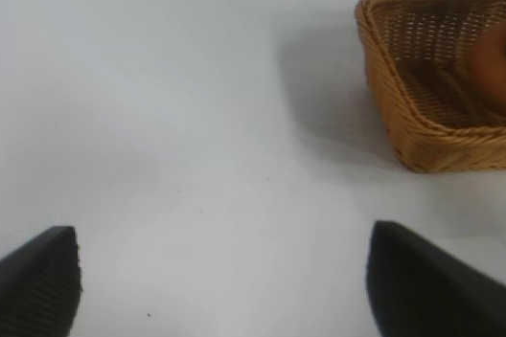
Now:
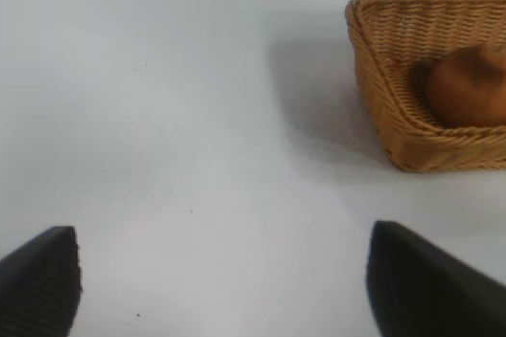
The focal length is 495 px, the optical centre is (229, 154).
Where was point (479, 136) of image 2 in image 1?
[491, 136]
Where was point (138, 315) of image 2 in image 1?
[148, 315]
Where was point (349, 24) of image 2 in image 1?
[359, 23]
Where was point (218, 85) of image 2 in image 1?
[227, 86]
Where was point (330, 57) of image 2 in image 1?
[339, 57]
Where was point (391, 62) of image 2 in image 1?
[401, 62]
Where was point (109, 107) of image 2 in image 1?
[118, 108]
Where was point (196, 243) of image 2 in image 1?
[206, 244]
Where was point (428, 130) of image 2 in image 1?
[439, 130]
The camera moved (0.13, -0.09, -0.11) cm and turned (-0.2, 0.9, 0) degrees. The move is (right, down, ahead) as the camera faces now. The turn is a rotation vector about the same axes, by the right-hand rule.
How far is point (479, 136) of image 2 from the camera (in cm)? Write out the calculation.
In image 1: (491, 136)
Lens distortion: small
Corrected for the turn = (491, 136) rotated by (0.2, -0.9, 0) degrees = (481, 134)
Shift in x = 481 - 479 = 2 px, too small to triangulate
Depth by eye: about 37.2 cm
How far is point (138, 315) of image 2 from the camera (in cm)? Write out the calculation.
In image 1: (148, 315)
Lens distortion: small
Corrected for the turn = (148, 315) rotated by (0.2, -0.9, 0) degrees = (140, 314)
Shift in x = 140 - 138 = 2 px, too small to triangulate
Depth by eye: about 35.5 cm
